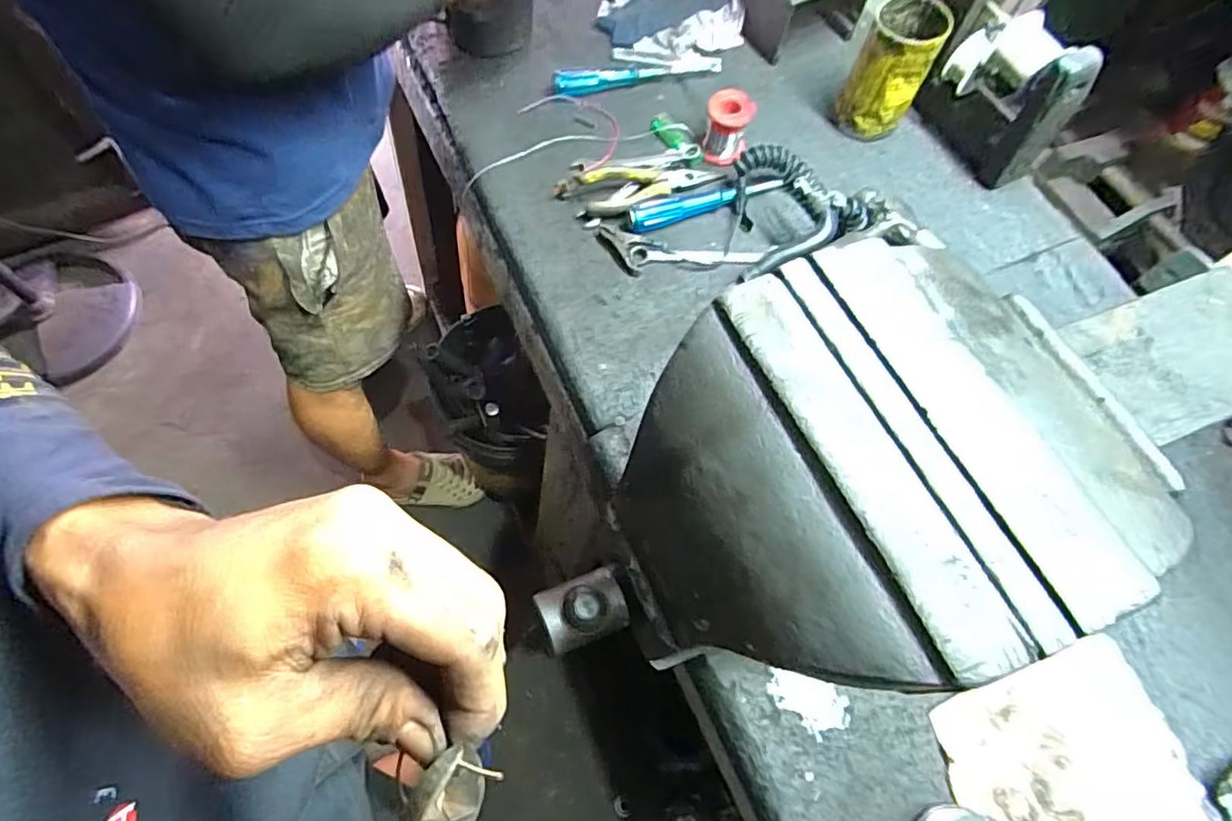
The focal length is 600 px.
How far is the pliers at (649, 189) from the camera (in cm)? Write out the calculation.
Edge pixels: (577, 214), (714, 169)
Physical span parallel to the image plane ≈ 15.8 cm
Span in pixels = √((714 − 577)² + (214 − 169)²) = 144 px
Depth = focal length × physical span ÷ span in pixels = 600 × 15.8 ÷ 144 = 65.8 cm
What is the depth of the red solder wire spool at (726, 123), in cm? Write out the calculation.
Edge pixels: (739, 89), (713, 165)
Physical span parallel to the image plane ≈ 9.0 cm
Span in pixels = √((739 − 713)² + (165 − 89)²) = 80 px
Depth = focal length × physical span ÷ span in pixels = 600 × 9.0 ÷ 80 = 67.5 cm
